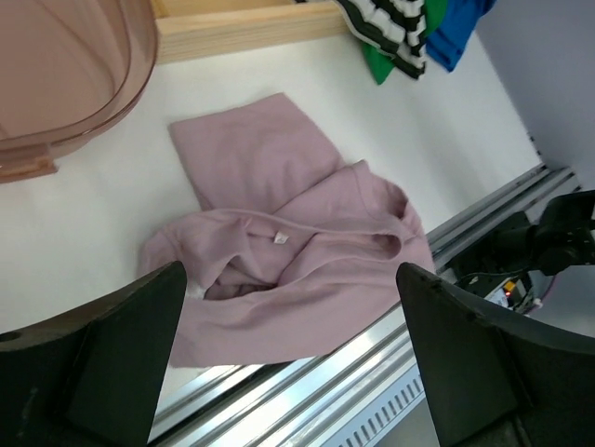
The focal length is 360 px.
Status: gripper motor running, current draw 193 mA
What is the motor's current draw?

193 mA

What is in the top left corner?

A translucent plastic bin

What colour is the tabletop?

The tabletop is white.

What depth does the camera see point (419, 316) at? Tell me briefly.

Estimated at 0.127 metres.

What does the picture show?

A crumpled pink garment lies on a white table between two black gripper fingers, with a clear plastic bin and a wooden tray behind it and metal rails along the table edge.

